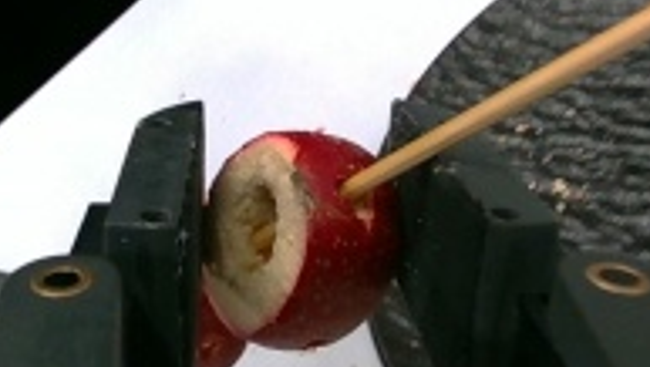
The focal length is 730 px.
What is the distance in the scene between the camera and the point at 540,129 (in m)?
0.225

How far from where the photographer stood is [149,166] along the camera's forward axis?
0.085 meters

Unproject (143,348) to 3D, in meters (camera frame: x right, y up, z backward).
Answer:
(-0.019, -0.017, -0.075)

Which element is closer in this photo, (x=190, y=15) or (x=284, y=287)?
(x=284, y=287)

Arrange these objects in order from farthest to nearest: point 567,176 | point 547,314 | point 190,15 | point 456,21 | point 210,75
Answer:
point 190,15
point 210,75
point 456,21
point 567,176
point 547,314

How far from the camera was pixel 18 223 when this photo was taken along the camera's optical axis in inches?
15.53

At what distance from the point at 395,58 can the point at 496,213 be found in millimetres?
234

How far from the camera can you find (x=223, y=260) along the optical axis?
96mm

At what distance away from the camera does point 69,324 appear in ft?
0.202

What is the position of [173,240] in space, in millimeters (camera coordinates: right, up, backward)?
(-16, -6, -74)

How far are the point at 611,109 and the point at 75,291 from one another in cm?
18.6

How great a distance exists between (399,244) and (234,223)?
0.071 ft

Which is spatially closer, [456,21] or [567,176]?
[567,176]

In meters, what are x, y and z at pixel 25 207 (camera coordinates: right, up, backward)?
(-0.171, -0.014, -0.403)

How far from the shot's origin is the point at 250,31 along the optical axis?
38.8 cm

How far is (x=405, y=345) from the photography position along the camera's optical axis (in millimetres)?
193

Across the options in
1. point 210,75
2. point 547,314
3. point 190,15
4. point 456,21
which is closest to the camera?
point 547,314

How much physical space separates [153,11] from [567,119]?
326 mm

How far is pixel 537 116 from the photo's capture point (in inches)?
9.01

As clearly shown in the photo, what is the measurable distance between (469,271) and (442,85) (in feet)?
0.568

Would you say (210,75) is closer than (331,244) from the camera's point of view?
No

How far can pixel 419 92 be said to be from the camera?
24.7 cm

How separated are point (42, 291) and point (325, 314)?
0.125 ft
